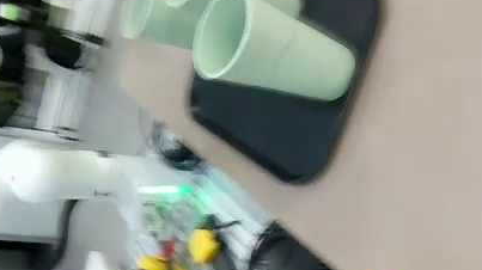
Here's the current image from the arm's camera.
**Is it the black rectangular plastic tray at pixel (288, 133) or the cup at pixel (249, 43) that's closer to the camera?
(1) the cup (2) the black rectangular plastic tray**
1

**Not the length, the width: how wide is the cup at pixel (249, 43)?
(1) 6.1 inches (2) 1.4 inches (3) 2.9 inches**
3

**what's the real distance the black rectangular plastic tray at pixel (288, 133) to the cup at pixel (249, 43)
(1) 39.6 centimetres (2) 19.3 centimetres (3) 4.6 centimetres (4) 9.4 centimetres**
2

